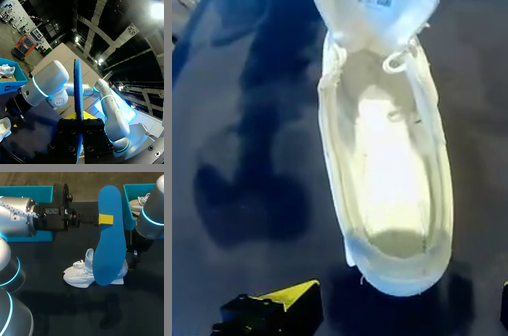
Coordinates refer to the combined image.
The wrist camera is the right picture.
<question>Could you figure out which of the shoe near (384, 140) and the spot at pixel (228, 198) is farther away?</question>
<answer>the spot at pixel (228, 198)</answer>
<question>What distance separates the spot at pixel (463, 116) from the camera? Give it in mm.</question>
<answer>234 millimetres</answer>
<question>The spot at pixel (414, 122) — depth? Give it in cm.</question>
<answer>21.3 centimetres</answer>
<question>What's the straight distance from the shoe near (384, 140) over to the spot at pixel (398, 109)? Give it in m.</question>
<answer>0.032 metres</answer>
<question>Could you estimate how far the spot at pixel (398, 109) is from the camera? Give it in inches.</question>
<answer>8.9 inches</answer>
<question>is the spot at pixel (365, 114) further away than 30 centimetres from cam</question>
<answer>no</answer>
